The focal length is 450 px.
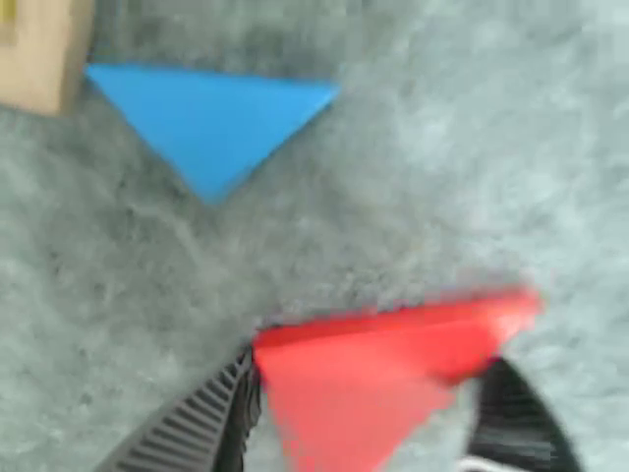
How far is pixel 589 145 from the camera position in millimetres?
86

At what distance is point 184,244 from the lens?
0.331 feet

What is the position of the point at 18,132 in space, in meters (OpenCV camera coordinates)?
(-0.056, -0.020, 0.088)

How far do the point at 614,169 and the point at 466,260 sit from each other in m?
0.033

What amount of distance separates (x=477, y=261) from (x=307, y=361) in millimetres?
47

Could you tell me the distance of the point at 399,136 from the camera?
3.36 inches

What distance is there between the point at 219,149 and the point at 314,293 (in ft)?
0.136

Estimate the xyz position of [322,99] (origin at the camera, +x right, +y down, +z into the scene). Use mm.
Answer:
(3, -24, 81)

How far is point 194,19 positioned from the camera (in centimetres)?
7.6

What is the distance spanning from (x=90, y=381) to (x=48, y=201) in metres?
0.053

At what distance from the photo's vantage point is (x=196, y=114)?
3.25 inches

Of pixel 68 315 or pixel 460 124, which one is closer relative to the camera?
pixel 460 124

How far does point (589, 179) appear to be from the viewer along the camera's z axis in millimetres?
90

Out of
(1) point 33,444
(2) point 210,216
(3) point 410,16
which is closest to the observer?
(3) point 410,16

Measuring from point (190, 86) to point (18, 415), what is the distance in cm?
11.0

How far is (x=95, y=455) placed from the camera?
0.439 feet

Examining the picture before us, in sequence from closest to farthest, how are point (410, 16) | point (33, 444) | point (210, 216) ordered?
point (410, 16), point (210, 216), point (33, 444)

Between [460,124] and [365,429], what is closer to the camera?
[460,124]

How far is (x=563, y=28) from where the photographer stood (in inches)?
2.94

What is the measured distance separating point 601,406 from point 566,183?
74mm

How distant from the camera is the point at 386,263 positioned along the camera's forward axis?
101 millimetres

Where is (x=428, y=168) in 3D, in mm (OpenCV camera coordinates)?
(25, -12, 89)
